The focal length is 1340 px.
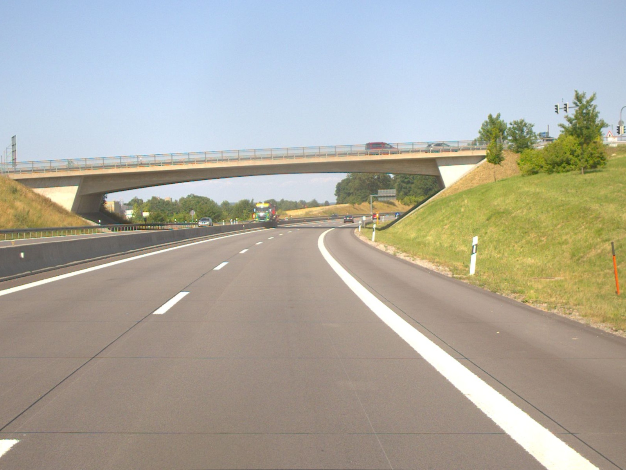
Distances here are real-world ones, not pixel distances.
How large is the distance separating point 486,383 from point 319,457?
404 centimetres

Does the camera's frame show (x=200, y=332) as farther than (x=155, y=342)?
Yes

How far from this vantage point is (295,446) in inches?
353

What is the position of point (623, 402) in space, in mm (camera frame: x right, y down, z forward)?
(2549, 1366, 11067)

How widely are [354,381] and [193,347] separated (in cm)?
322

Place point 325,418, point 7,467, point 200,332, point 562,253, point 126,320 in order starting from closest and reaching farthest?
1. point 7,467
2. point 325,418
3. point 200,332
4. point 126,320
5. point 562,253

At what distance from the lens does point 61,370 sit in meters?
13.0

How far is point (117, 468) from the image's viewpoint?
7983 millimetres

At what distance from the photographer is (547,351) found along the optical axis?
1511cm

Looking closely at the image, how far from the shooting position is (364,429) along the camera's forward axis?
9549 mm

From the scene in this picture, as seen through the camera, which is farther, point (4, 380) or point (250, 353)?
point (250, 353)

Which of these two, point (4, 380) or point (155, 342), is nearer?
point (4, 380)

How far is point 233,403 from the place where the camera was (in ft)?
35.1

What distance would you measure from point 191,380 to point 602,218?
40028 millimetres

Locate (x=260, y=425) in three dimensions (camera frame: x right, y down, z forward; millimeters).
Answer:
(-379, 1369, 9725)

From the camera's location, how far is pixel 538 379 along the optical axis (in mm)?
12468

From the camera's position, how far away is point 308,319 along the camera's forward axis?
19242 millimetres

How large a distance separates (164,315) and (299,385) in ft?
26.8

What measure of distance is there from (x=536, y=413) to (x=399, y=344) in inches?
225

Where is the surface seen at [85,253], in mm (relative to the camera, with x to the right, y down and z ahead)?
(-7174, 575, 42130)

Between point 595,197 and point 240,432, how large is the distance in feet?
173

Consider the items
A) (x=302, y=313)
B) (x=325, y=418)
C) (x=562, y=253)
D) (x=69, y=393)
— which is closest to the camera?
(x=325, y=418)

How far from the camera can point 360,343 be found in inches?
629
